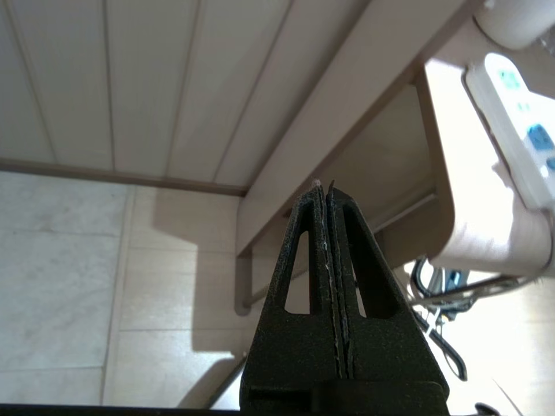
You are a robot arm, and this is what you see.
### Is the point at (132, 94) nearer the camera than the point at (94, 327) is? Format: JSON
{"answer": true}

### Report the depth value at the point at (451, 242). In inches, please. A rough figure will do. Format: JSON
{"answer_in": 13}

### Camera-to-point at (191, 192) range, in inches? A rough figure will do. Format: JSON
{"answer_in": 39}

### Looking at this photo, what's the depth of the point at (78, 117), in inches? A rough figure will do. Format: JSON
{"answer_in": 29}

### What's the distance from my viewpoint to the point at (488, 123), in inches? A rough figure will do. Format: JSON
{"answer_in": 15}

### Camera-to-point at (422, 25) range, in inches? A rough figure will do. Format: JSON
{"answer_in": 15}

